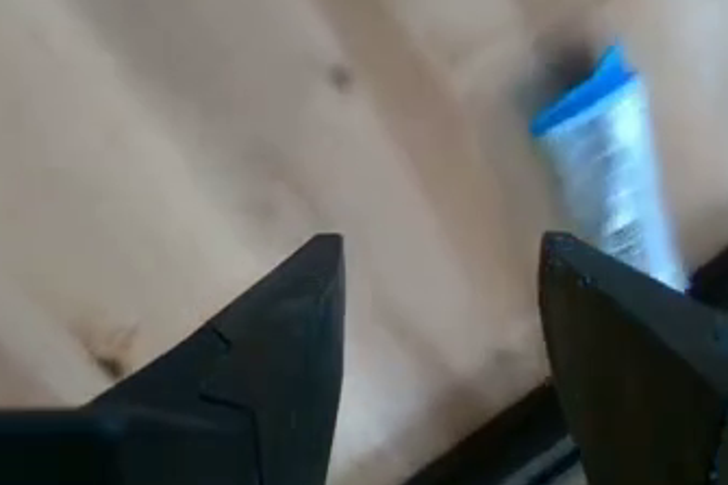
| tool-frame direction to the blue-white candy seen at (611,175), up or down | down |
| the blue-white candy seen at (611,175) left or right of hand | right |
